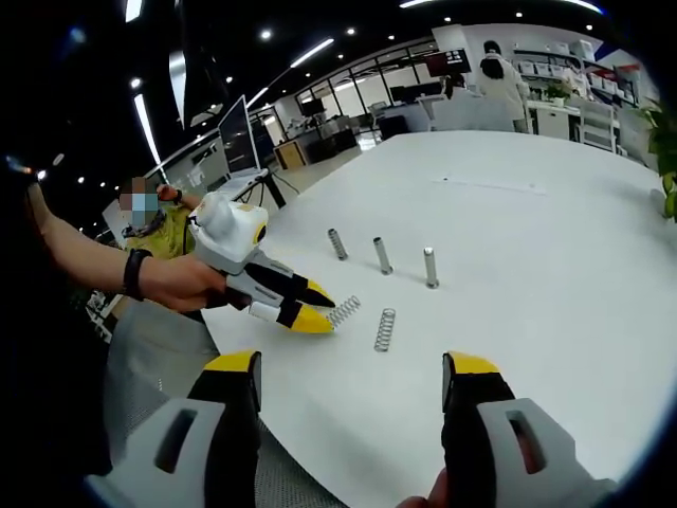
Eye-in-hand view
(1) What's the camera depth reading for the spot at pixel <342, 160>?
Solution: Estimated at 160.1 inches.
(2) From the camera's point of view, is the spot at pixel <275, 237> more than 40 inches away? Reply YES or NO.
Solution: NO
(3) The spot at pixel <402, 71> — depth?
Solution: It's 177.2 inches away.
(4) By what amount is the spot at pixel <376, 296> deeper than the spot at pixel <162, 270>?
Solution: That's about 4.3 inches.
(5) From where the camera sits, does the spot at pixel <437, 336> lie nearer than the spot at pixel <199, 178>? Reply YES or NO.
Solution: YES
(6) Tell me the distance between the spot at pixel <402, 71> and the spot at pixel <342, 160>.
Solution: Close to 146.7 inches.
(7) How far would I have to move to get from the spot at pixel <437, 336> to the spot at pixel <162, 270> in a straight line?
Solution: About 12.5 inches apart.
